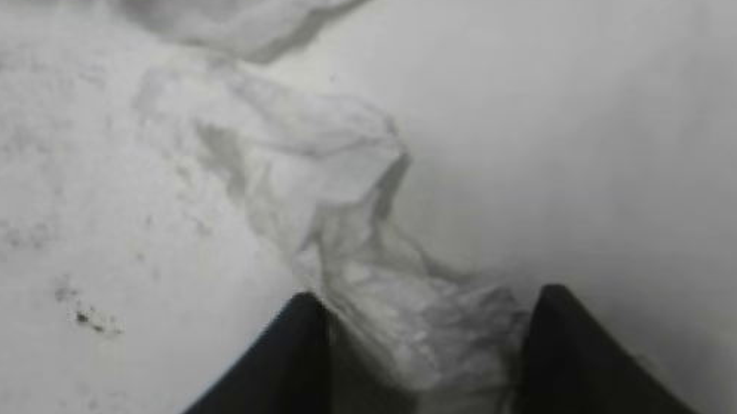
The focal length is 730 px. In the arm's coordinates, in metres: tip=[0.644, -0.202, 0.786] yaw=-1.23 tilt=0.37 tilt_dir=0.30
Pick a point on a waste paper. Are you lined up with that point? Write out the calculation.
Waste paper: pixel (405, 316)
Where the gripper would land: (430, 352)
Gap right in the image ≈ -0.004 m
Gap up in the image ≈ 0.007 m
Image right, in the arm's axes = (cos(yaw), sin(yaw)) = (cos(-1.23), sin(-1.23)) = (0.334, -0.942)
Image up, in the arm's axes = (-sin(yaw), cos(yaw)) = (0.942, 0.334)
Move = gap right × image right + gap up × image up = -0.004 × (0.334, -0.942) + 0.007 × (0.942, 0.334) = (0.005, 0.006) m
Target = tip + move = (0.644, -0.202) + (0.005, 0.006) = (0.649, -0.196) m
Length of the move = √(0.005² + 0.006²) = 0.008 m
Lined up (within 0.02 m)? 0.008 < 0.02, so yes
